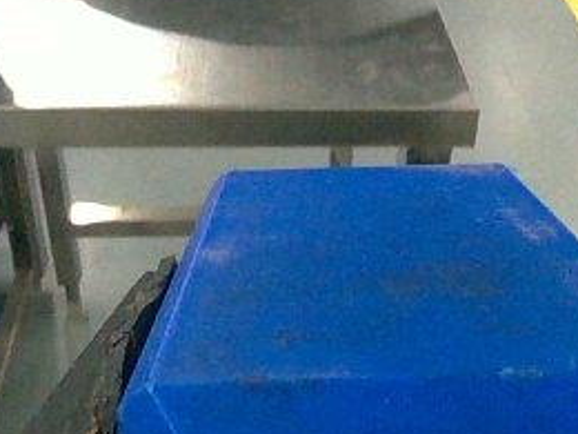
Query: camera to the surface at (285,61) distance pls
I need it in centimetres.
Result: 76.4 centimeters
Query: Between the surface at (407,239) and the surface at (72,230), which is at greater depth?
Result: the surface at (72,230)
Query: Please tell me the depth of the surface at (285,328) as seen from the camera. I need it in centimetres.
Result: 7.3 centimeters
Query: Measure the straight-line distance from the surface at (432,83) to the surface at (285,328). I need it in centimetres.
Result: 68.2 centimeters
